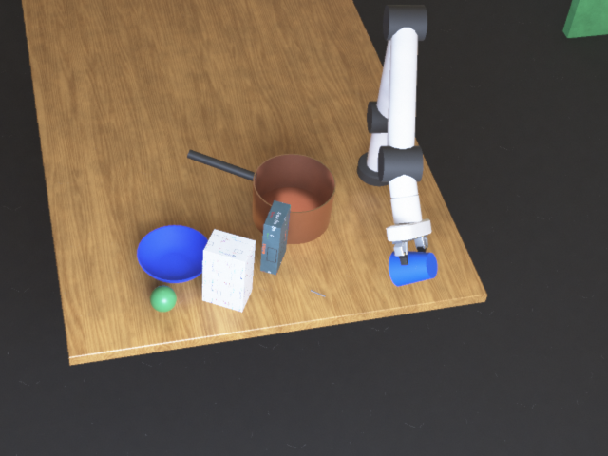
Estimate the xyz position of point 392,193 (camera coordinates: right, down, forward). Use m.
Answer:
(0.193, -0.075, 2.385)

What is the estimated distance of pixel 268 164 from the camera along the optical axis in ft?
8.820

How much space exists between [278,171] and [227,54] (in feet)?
1.805

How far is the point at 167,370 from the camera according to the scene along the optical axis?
123.90 inches

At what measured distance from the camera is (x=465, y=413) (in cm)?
312.8

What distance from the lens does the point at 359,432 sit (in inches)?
120.36

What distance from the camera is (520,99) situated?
13.440 feet

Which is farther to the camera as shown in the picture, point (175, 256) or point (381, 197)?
point (381, 197)

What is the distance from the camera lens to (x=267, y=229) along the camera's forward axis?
8.121 feet

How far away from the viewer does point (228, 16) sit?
324.0 cm

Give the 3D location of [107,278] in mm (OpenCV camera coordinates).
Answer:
(-454, 117, 2533)

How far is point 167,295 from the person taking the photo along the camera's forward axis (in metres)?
2.442

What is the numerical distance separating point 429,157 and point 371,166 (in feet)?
3.570

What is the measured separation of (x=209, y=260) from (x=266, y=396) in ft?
2.706

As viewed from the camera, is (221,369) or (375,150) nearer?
(375,150)

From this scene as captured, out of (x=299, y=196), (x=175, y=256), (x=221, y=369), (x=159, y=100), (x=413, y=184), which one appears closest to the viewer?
(x=413, y=184)

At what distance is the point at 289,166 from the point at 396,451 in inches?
34.52

